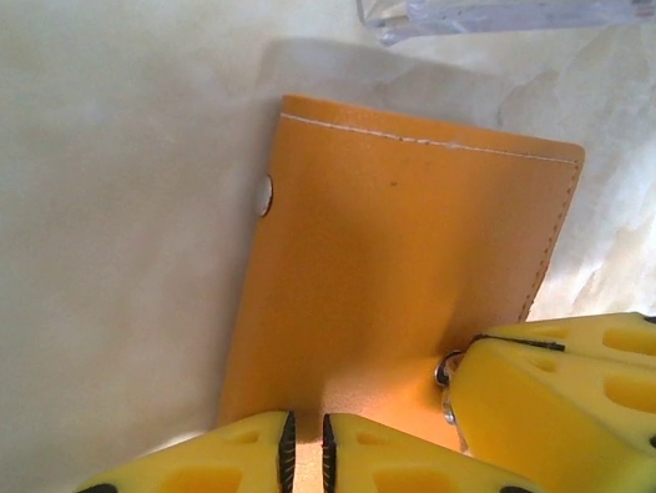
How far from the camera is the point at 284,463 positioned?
0.081 meters

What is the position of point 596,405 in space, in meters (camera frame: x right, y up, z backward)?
(0.041, -0.024, -0.075)

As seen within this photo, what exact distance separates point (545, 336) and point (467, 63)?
0.057 m

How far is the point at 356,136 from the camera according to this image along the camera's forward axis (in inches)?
2.91

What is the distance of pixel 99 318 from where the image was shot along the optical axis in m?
0.074

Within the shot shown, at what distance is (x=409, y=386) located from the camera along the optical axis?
105 mm

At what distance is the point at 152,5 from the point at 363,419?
0.071m

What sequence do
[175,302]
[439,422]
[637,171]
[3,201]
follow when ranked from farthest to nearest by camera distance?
[637,171] → [439,422] → [175,302] → [3,201]

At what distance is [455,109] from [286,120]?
0.046m

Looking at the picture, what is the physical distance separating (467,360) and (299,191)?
2.00 inches

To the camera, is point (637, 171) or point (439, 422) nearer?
point (439, 422)

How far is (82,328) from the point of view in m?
0.074

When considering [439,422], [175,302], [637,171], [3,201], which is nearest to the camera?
[3,201]

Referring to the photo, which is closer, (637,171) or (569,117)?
(569,117)

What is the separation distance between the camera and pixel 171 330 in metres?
0.083

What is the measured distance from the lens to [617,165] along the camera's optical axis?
0.158m

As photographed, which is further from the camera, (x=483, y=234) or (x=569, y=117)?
(x=569, y=117)

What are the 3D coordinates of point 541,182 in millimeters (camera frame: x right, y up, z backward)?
(44, 13, -103)

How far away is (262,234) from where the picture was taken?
0.078 m

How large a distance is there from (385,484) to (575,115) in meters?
0.108

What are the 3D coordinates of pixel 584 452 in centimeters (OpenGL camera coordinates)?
(3.7, -3.0, -7.2)

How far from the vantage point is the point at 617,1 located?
0.123 m
